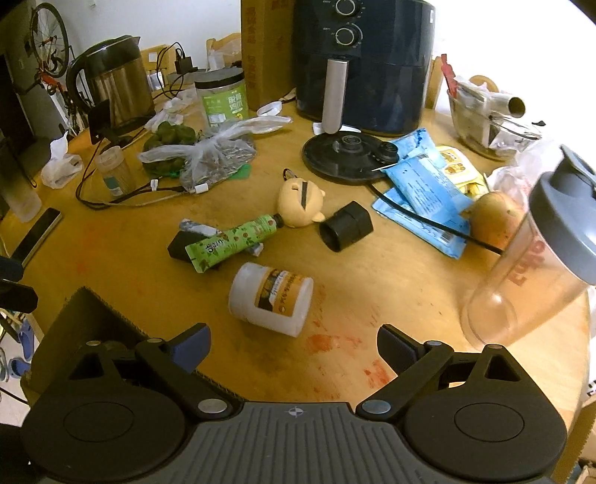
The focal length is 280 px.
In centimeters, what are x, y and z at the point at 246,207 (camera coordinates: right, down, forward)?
(-6.9, -6.6, 34.8)

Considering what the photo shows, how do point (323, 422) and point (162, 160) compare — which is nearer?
point (323, 422)

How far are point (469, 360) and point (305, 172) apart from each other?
34.9cm

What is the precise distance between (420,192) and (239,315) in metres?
0.26

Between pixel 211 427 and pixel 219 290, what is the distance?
237mm

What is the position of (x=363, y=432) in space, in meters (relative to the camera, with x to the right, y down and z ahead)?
(0.013, 0.036, 0.049)

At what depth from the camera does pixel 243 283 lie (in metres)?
0.23

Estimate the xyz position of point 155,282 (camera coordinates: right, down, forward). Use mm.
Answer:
(-164, 28, 284)

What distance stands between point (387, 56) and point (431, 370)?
0.44 m

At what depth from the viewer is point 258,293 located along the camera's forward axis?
224 mm

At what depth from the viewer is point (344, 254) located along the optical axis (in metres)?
0.30

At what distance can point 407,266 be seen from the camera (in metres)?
0.29

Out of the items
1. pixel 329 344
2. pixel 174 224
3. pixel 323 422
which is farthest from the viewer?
pixel 174 224

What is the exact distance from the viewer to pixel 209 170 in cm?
36.4

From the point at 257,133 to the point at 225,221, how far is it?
18.1cm

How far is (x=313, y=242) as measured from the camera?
0.31m

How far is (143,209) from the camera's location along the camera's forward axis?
0.36 metres

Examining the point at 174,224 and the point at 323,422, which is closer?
the point at 323,422

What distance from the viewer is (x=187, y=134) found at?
407mm

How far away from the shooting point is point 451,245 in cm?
29.6

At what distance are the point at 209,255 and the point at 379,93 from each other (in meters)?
0.36

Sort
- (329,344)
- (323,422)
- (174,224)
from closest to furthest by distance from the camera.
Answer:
(323,422), (329,344), (174,224)

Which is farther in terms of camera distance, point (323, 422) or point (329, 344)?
point (329, 344)
